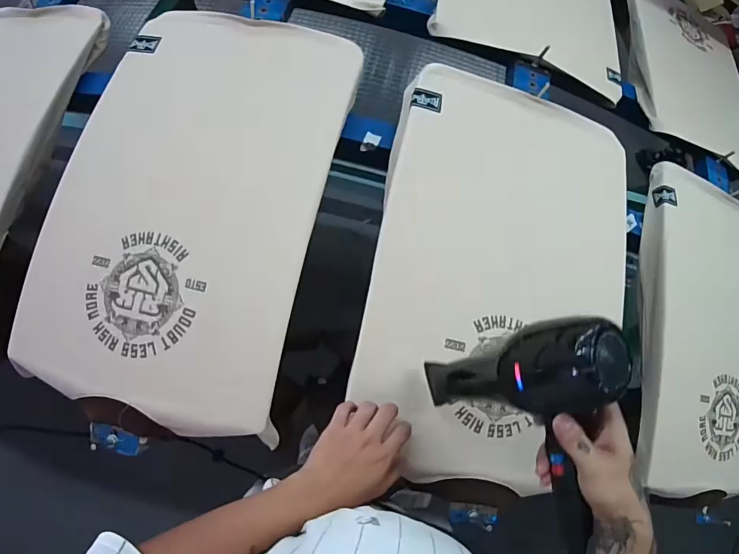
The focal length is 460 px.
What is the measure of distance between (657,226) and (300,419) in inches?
29.10

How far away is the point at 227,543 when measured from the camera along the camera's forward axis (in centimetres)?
38.6

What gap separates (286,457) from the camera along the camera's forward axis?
70.2 cm

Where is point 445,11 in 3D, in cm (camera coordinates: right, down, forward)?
(13.4, -51.4, 77.4)

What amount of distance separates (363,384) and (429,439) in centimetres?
11.5

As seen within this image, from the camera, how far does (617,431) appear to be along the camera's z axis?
33.6 centimetres

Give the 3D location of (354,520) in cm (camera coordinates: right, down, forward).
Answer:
(-1.7, 22.9, 39.3)

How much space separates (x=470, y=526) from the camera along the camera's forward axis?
1.782 feet

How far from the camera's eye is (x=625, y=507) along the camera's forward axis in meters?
0.310

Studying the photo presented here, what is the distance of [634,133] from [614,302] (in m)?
1.418

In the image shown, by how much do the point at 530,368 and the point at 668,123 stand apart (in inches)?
30.15

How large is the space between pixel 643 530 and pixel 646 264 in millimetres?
605

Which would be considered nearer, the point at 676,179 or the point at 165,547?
the point at 165,547

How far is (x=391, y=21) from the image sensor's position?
32.21 inches

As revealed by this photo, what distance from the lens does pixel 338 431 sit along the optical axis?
0.504m

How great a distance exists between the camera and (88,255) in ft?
1.846

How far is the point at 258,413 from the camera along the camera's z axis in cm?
55.3

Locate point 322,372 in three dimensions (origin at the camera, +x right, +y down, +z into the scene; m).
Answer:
(-0.086, 0.172, 0.822)

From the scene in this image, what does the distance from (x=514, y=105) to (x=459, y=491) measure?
633 millimetres

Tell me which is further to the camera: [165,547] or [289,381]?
[289,381]
